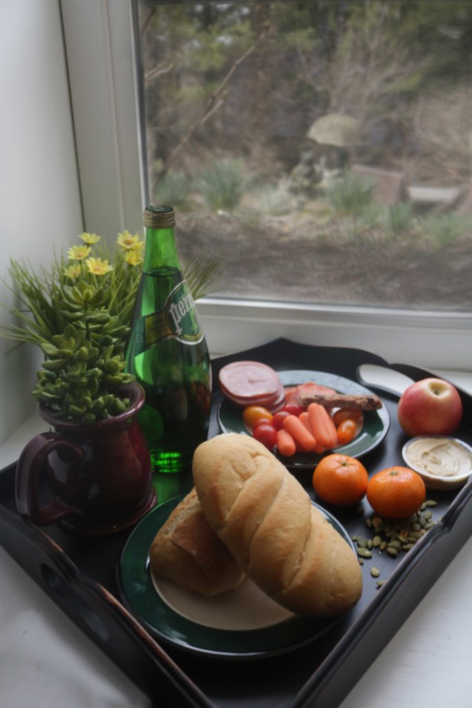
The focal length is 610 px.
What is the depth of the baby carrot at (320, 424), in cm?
88.5
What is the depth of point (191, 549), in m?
0.64
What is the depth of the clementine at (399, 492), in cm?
74.2
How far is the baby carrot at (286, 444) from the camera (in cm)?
85.3
